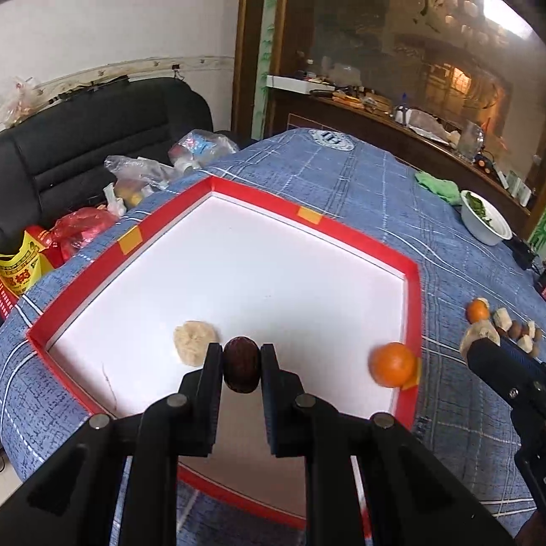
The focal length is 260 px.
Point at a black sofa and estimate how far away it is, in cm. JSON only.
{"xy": [34, 168], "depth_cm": 62.2}
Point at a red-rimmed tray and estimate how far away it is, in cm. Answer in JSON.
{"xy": [414, 294], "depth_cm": 21.3}
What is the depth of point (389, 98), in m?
0.738
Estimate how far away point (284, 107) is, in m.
0.952
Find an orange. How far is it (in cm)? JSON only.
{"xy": [393, 363], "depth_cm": 15.2}
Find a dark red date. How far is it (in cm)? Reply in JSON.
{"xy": [240, 366], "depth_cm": 11.0}
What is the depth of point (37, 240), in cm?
63.5
